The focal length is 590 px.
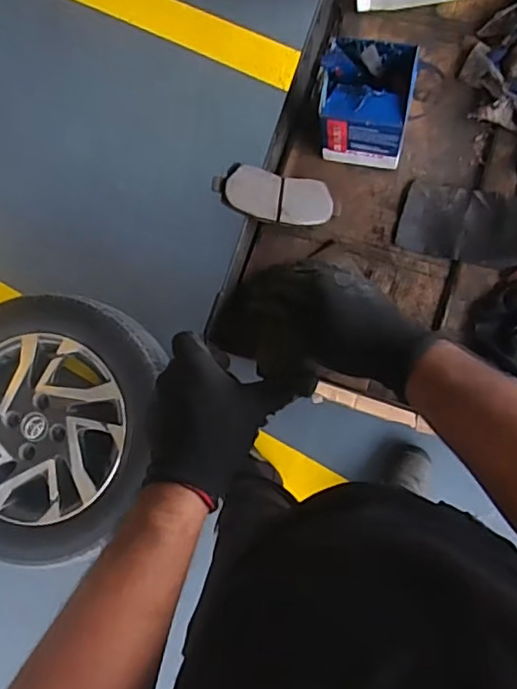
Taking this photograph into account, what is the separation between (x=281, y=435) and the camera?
1.398m

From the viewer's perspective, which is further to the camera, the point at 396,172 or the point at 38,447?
the point at 38,447

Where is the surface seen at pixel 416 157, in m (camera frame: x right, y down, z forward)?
(0.158, -0.187, 0.582)

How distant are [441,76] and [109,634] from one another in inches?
22.63

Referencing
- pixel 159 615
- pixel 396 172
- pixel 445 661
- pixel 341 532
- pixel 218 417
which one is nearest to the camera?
pixel 445 661

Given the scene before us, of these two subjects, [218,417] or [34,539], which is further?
[34,539]

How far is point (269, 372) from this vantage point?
0.504 m

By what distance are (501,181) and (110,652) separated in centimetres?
50.9

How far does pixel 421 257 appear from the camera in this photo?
0.558 m

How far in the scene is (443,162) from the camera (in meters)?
0.576

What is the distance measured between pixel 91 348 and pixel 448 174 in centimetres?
95.2

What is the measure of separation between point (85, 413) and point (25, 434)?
0.467ft

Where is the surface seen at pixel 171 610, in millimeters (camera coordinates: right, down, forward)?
(-59, 181, 401)

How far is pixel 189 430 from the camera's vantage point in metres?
0.439

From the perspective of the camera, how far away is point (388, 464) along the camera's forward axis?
127.7 centimetres

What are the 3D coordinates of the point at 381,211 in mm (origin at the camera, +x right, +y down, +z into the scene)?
(120, -131, 573)

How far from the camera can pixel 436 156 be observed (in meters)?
0.580

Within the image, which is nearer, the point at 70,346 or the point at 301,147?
the point at 301,147

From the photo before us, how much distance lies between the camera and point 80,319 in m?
1.337

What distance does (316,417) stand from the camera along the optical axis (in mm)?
1363

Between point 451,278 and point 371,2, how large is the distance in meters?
0.300

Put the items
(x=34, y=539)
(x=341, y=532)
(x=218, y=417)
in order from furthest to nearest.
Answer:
(x=34, y=539)
(x=341, y=532)
(x=218, y=417)

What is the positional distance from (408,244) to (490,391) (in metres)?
0.217
